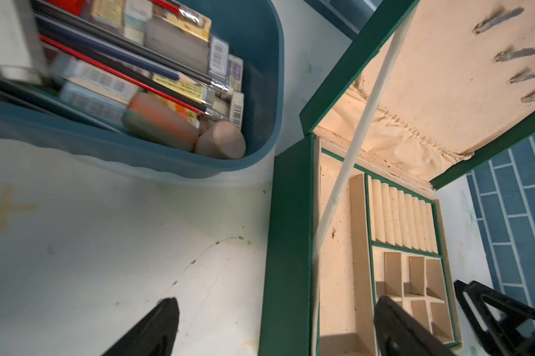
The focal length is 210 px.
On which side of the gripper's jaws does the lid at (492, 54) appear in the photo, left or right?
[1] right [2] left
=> 1
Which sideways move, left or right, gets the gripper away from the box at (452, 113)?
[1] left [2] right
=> 1
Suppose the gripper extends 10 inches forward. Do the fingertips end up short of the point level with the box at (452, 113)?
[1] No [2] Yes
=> 1
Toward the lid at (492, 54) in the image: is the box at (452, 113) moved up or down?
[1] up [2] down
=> 1
